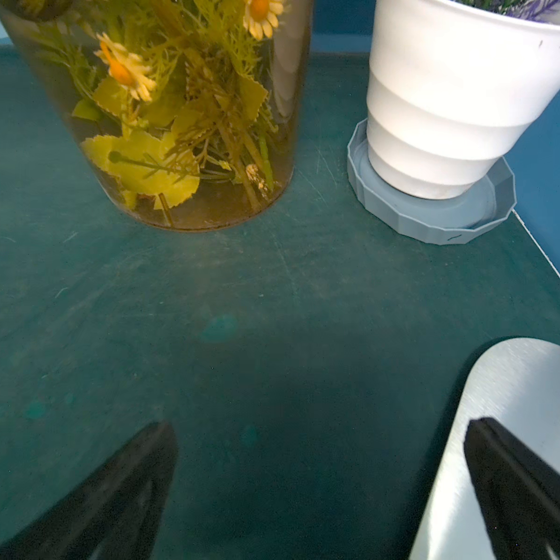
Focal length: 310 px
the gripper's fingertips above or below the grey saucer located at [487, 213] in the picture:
below
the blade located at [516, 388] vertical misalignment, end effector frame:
down 2.0 inches
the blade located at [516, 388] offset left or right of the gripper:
right 4.6 inches
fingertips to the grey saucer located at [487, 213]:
9.4 inches
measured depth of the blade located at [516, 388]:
7.3 inches
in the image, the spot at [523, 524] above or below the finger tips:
below
